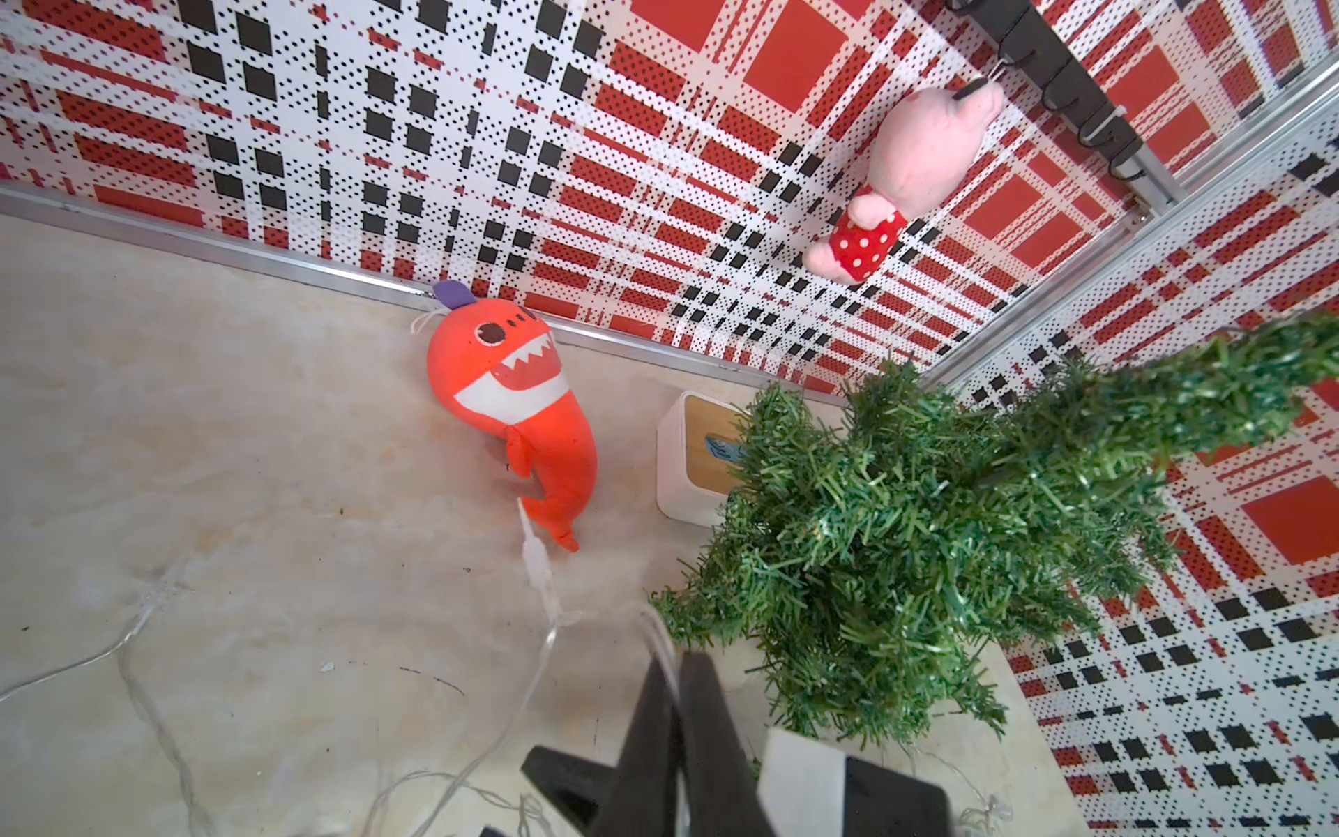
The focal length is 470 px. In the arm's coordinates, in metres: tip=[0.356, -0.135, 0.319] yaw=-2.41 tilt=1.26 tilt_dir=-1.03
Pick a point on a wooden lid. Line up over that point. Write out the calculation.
Wooden lid: at (694, 456)
Going straight down, the gripper lands at: (430, 809)
Gap right in the image ≈ 0.160 m
Gap up in the image ≈ 0.271 m
Image right, in the arm's axes = (cos(yaw), sin(yaw)) = (cos(-2.41), sin(-2.41)) = (-0.744, -0.668)
Image up, in the arm's axes = (-sin(yaw), cos(yaw)) = (0.668, -0.744)
Move = gap right × image right + gap up × image up = 0.160 × (-0.744, -0.668) + 0.271 × (0.668, -0.744) = (0.062, -0.309) m
Goal = tip + move = (0.356, -0.135) + (0.062, -0.309) = (0.418, -0.444) m
Length of the move = √(0.062² + (-0.309)²) = 0.315 m
Already lined up (within 0.02 m)? 0.315 ≥ 0.02, so no
